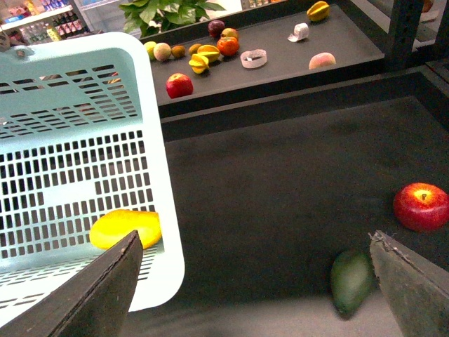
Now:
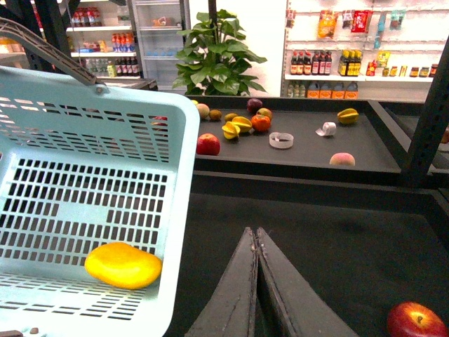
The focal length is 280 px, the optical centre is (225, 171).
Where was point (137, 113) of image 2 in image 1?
[78, 69]
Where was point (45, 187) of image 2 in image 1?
[21, 179]
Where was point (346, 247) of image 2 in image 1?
[343, 149]
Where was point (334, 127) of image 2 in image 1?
[306, 28]
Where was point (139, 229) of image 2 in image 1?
[132, 192]
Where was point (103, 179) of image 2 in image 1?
[77, 153]
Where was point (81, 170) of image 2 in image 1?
[50, 151]
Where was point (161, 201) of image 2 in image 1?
[144, 158]
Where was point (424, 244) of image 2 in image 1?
[418, 125]
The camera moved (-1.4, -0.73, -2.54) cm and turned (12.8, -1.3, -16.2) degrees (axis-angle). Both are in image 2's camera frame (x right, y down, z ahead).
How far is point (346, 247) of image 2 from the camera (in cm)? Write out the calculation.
In image 1: (343, 149)
Lens distortion: small
With the camera's turn undone = (343, 149) rotated by (-12.8, 1.3, 16.2) degrees = (346, 247)
Parallax in x = 346 - 346 = 0 px, too small to triangulate
Depth by eye ~ 65.4 cm
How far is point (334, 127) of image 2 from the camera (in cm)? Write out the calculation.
In image 1: (306, 28)
Lens distortion: small
With the camera's turn undone = (306, 28) rotated by (-12.8, 1.3, 16.2) degrees = (333, 125)
Parallax in y = 125 - 127 = -2 px, too small to triangulate
Depth by eye ~ 111.0 cm
